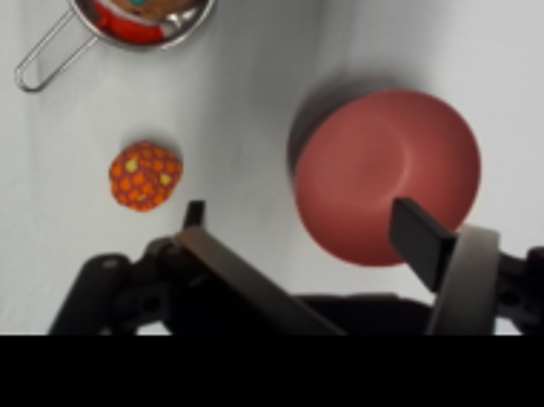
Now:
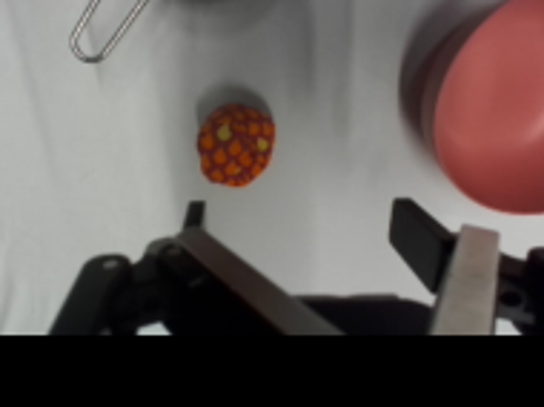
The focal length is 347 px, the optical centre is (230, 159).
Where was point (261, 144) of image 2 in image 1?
[164, 179]
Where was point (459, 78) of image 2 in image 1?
[331, 150]
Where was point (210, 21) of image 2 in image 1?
[138, 74]
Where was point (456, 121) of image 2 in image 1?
[327, 183]
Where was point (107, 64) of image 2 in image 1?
[44, 96]
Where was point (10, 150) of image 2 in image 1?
out of view
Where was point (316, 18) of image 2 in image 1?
[224, 86]
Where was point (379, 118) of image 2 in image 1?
[268, 172]
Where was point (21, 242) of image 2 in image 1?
out of view
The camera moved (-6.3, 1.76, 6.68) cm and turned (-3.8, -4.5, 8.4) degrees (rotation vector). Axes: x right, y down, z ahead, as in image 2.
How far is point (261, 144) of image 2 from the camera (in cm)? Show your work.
In image 1: (164, 179)
Lens distortion: small
Corrected for the turn = (164, 179) rotated by (3.8, 4.5, -8.4) degrees = (194, 163)
Disparity in x = 194 - 261 = -67 px
Pixels from centre = 194 - 230 = -36 px
Depth = (focal length * move right - pixels from centre * move ahead) / disparity = (347 * (-6.3) - (-36) * 6.68) / (-67) = (-2186.1 - (-240.48)) / (-67) = -1945.62 / (-67) = 29.0 cm
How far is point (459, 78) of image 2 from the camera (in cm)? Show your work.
In image 1: (331, 150)
Lens distortion: small
Corrected for the turn = (331, 150) rotated by (3.8, 4.5, -8.4) degrees = (358, 109)
Disparity in x = 358 - 459 = -101 px
Pixels from centre = 358 - 230 = 128 px
Depth = (focal length * move right - pixels from centre * move ahead) / disparity = (347 * (-6.3) - 128 * 6.68) / (-101) = (-2186.1 - 855.04) / (-101) = -3041.14 / (-101) = 30.1 cm
